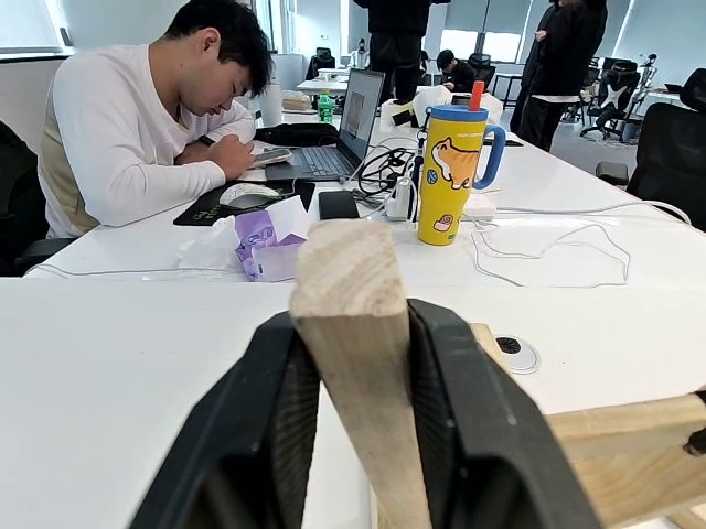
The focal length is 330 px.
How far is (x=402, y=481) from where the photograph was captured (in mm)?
119

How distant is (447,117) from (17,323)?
0.540 meters

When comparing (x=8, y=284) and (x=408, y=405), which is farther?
(x=8, y=284)

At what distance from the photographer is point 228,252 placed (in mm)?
478

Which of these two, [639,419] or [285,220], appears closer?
[639,419]

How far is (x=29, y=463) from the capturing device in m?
0.235

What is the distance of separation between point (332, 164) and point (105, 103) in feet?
1.489

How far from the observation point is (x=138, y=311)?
373 millimetres

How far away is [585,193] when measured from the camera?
714 millimetres

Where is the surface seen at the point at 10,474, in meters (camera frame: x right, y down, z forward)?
(-0.246, 0.131, 0.228)

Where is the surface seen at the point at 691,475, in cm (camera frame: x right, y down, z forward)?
(15.9, 9.0, 15.6)

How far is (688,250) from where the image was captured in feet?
1.714

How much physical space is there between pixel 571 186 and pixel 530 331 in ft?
1.844

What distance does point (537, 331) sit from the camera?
36.1 cm

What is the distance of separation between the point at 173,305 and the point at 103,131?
15.75 inches

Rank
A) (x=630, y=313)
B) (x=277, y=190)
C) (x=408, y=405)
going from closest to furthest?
(x=408, y=405) < (x=630, y=313) < (x=277, y=190)

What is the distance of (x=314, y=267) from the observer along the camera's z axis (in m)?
0.078
